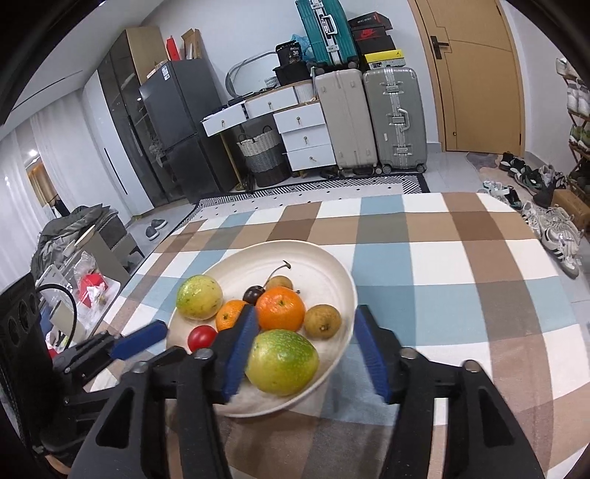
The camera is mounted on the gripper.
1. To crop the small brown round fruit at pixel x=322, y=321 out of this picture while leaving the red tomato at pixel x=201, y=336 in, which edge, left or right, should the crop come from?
Right
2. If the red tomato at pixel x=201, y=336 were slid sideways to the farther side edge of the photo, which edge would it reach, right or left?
Right
